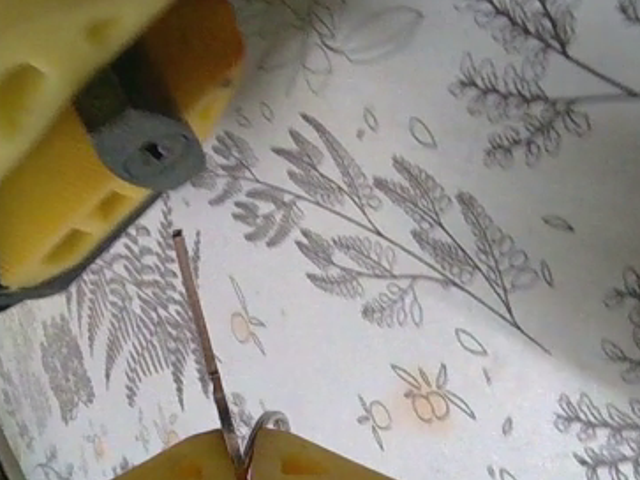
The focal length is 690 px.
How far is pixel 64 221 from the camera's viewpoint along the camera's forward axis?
0.376ft

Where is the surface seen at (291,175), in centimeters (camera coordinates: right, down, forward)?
(-0.7, -1.5, 15.5)

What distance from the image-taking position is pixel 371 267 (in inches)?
5.48

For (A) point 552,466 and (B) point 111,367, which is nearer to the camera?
(A) point 552,466

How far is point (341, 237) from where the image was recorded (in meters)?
0.145

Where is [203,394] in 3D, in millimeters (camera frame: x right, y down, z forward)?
(-35, 46, 204)

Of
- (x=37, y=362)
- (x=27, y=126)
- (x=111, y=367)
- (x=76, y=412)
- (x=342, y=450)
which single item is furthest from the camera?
(x=37, y=362)

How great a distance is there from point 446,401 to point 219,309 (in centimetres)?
8.0

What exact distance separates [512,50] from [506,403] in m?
0.056

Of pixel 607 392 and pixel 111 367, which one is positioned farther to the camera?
pixel 111 367

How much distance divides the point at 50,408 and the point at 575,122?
31.3 cm

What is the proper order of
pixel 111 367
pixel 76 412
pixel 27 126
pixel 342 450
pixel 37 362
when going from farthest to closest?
pixel 37 362, pixel 76 412, pixel 111 367, pixel 342 450, pixel 27 126

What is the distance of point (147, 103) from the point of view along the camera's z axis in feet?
0.308

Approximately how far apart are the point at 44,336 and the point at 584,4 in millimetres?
304

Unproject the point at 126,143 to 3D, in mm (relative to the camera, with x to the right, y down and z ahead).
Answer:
(-28, -14, 96)

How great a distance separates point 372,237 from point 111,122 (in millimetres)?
62

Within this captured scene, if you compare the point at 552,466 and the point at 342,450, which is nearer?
the point at 552,466

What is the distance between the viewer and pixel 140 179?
10.4 cm

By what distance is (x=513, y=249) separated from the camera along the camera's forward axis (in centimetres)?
11.3

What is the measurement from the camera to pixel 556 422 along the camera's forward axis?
112mm

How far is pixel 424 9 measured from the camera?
119 mm

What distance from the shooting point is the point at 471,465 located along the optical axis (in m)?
0.126

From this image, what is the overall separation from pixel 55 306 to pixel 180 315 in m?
0.132
